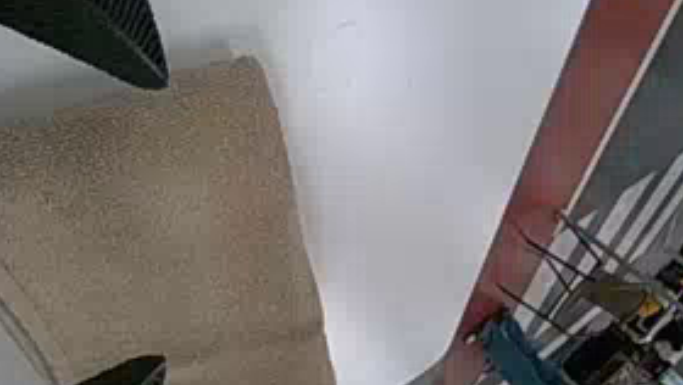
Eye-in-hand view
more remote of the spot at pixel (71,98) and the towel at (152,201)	The towel at (152,201)
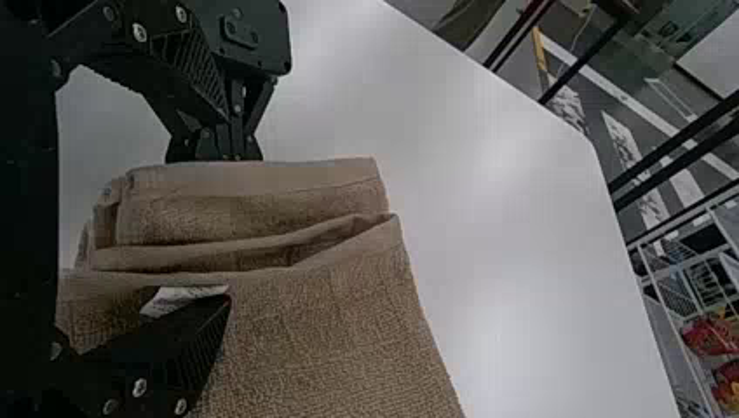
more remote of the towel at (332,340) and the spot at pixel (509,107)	The spot at pixel (509,107)
